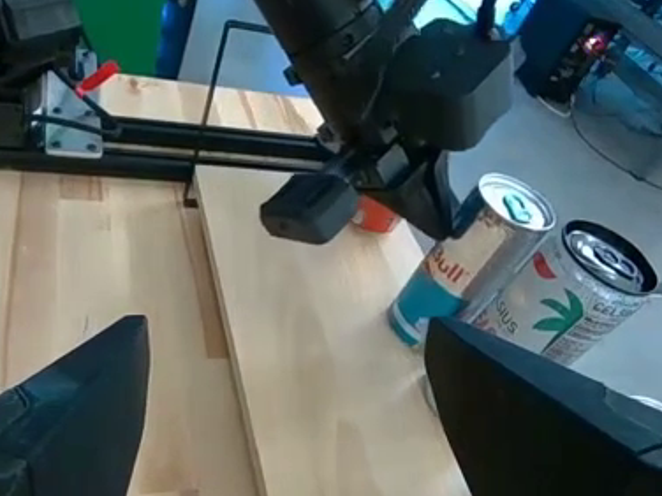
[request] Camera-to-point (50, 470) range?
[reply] 5.9 centimetres
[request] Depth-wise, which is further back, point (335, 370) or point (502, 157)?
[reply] point (502, 157)
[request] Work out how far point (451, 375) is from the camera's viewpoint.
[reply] 10.0 centimetres
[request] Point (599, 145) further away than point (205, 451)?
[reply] yes
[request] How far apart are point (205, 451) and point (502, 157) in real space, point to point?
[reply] 253.0 centimetres
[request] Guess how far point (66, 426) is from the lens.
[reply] 6.3 centimetres
